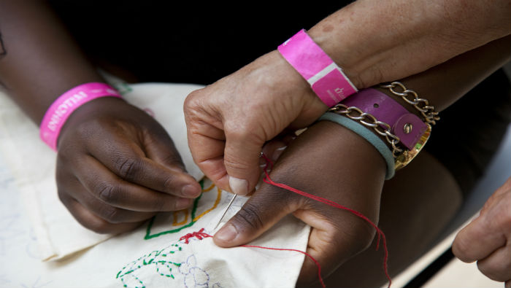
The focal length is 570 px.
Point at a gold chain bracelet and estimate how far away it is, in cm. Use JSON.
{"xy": [370, 124], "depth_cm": 40.1}
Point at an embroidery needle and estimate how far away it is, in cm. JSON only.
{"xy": [225, 211], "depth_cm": 41.0}
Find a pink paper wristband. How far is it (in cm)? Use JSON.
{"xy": [69, 107], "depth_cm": 48.6}
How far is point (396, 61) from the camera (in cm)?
40.8
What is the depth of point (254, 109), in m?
0.387
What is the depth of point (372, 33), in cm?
39.6
